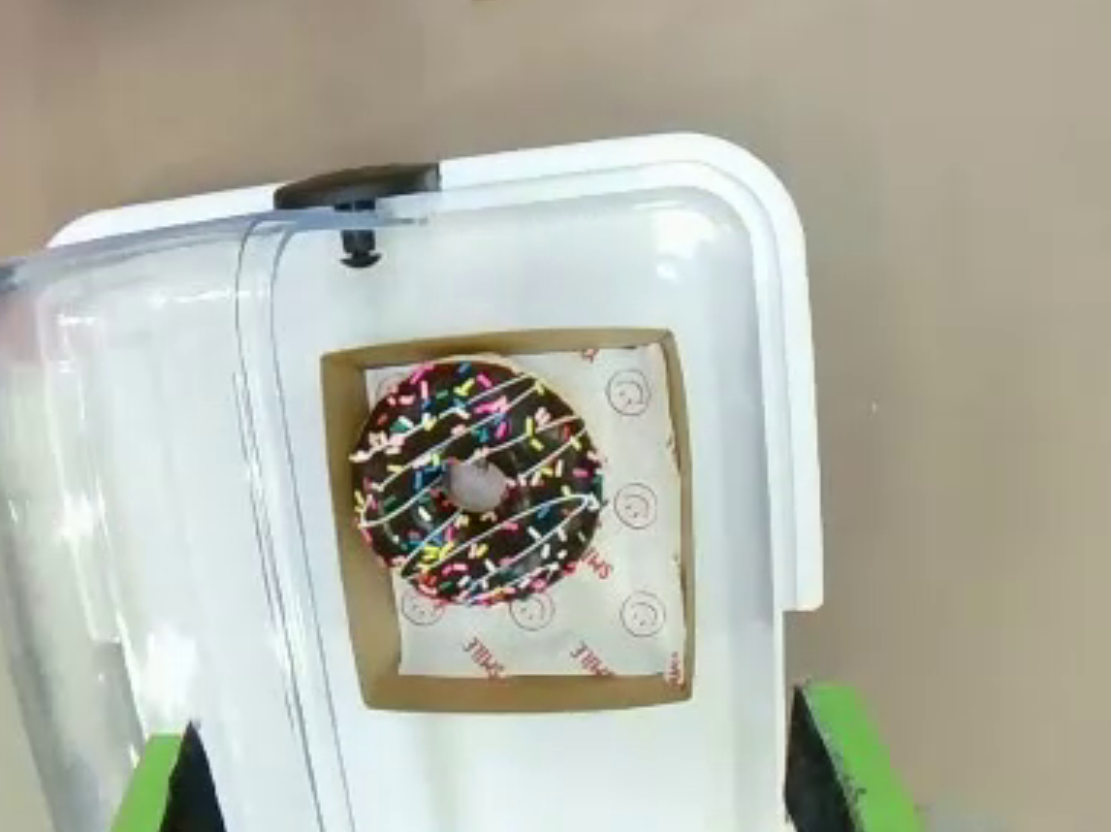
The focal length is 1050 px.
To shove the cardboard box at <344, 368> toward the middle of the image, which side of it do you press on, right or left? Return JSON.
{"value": "left"}
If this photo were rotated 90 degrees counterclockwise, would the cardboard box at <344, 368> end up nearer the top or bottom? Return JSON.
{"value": "bottom"}
